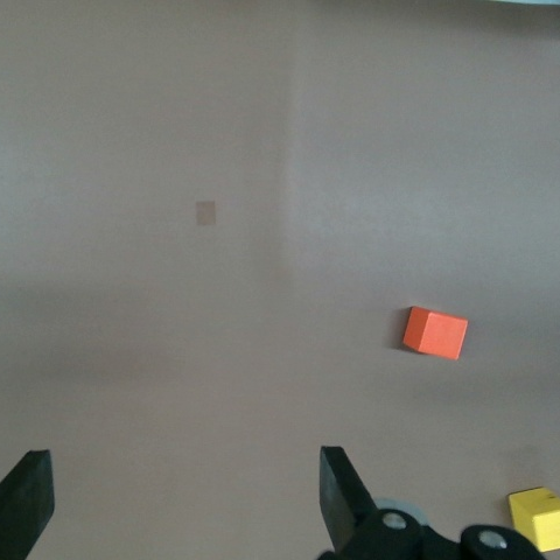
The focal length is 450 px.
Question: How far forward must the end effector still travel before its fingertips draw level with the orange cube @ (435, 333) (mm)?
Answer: 361 mm ahead.

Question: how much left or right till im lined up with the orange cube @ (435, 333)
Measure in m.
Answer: Roughly 0.265 m right.

